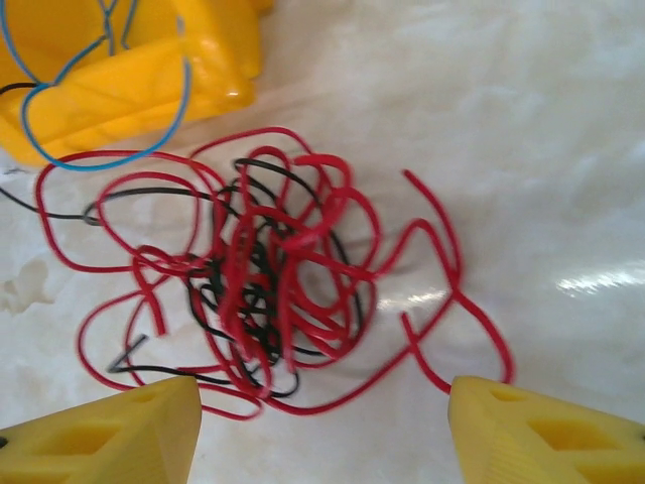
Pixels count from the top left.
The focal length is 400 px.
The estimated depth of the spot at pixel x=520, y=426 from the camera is 67 millimeters.
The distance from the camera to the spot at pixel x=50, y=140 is 163 millimeters.
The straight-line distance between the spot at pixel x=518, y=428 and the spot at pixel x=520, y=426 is 1 millimeter.
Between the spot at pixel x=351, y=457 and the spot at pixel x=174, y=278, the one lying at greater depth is the spot at pixel x=174, y=278.
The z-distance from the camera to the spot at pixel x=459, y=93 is 135 millimeters.
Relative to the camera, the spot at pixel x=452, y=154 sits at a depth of 135 millimeters.
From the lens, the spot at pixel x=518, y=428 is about 67 millimeters away.
